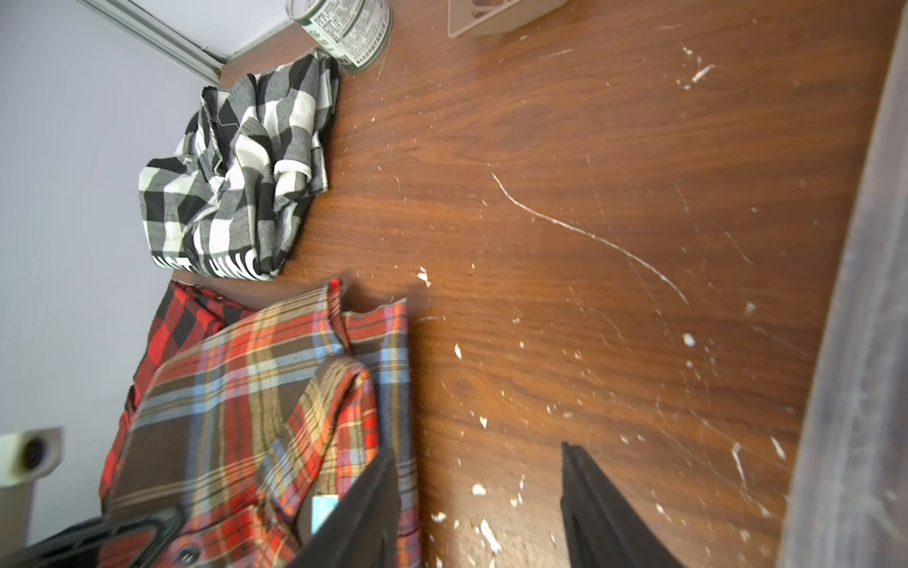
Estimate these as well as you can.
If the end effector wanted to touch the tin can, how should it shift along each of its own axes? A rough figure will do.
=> left: 12 centimetres, up: 16 centimetres and forward: 33 centimetres
